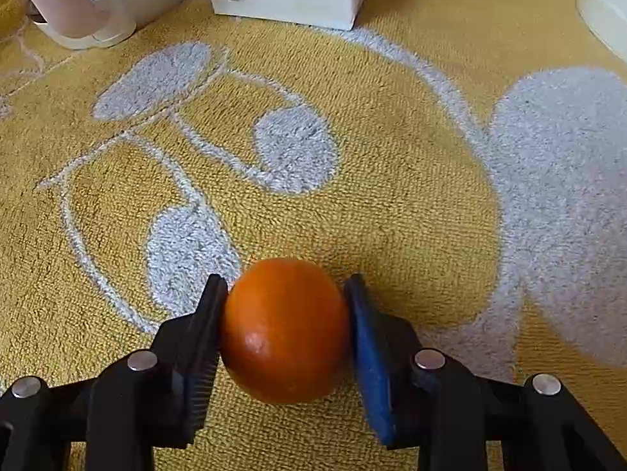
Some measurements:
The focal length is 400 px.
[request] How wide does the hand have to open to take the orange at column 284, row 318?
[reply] roughly 3.2 cm
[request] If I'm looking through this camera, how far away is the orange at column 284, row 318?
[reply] roughly 9.2 cm
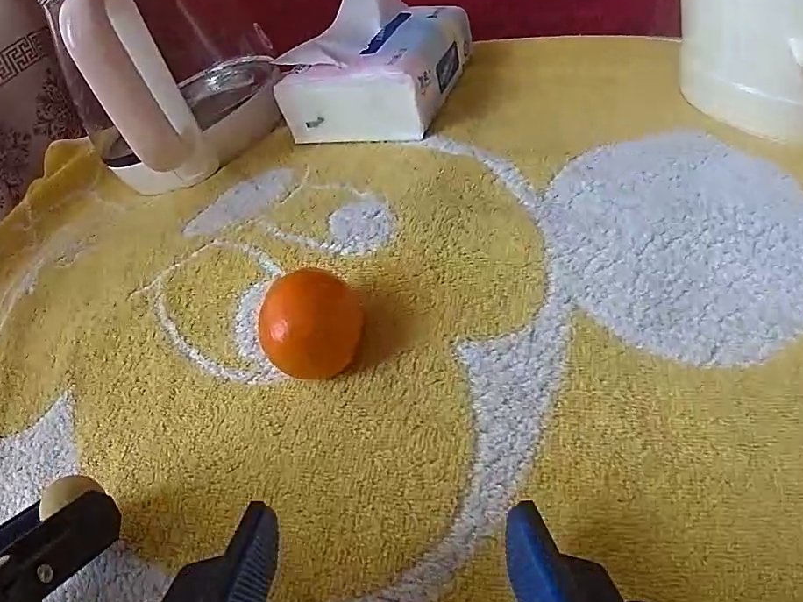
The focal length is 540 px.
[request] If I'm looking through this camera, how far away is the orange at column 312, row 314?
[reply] roughly 18.1 cm
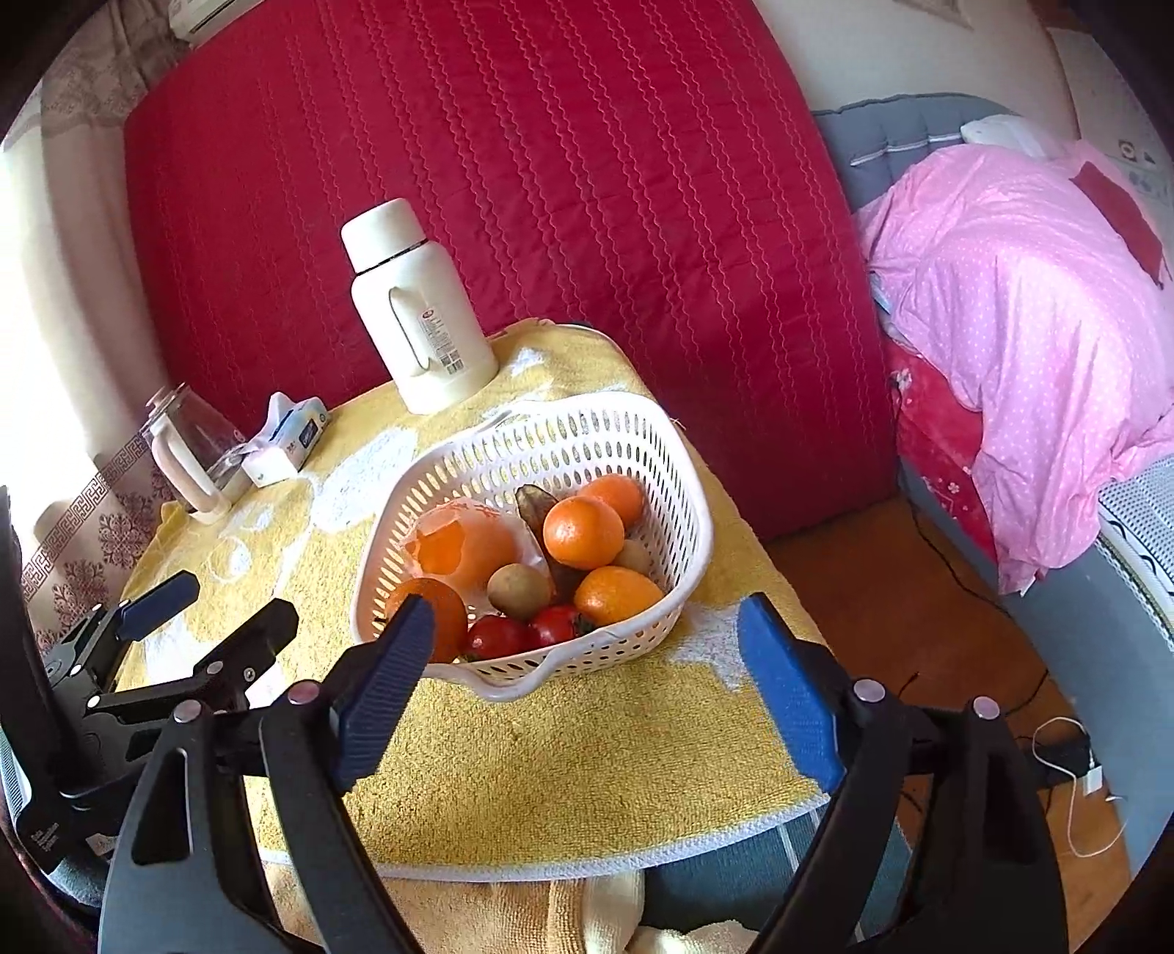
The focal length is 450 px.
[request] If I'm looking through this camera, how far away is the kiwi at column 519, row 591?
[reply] roughly 18.9 cm
